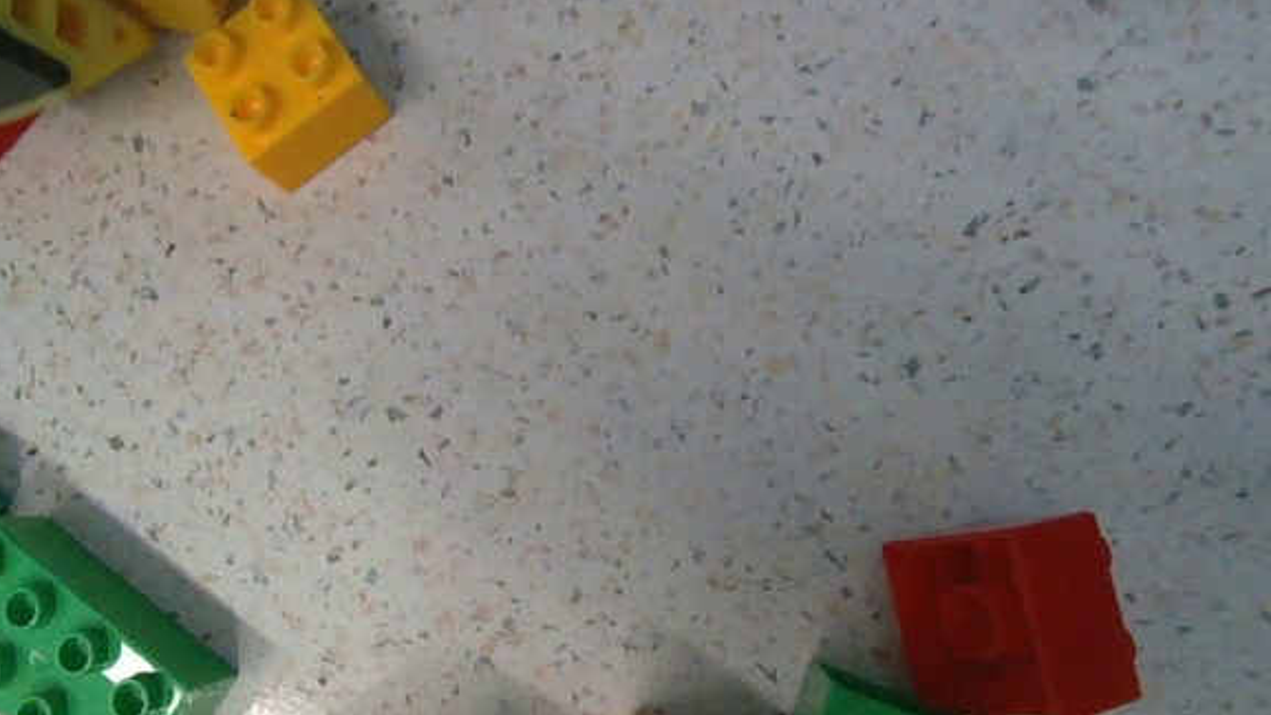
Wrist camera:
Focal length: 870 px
Q: In a mirror-image copy of this picture, where would the yellow square brick at x=292, y=102 be relative to the red cube at x=1009, y=612: right or left?
A: right
Q: A scanner reads this picture one horizontal line at a time, beginning with the top line. Which of the yellow square brick at x=292, y=102 or the red cube at x=1009, y=612 does it reach first?
A: the yellow square brick
Q: If the red cube at x=1009, y=612 is handed over to where the yellow square brick at x=292, y=102 sits, which way does it travel in the image, right or left?
A: left
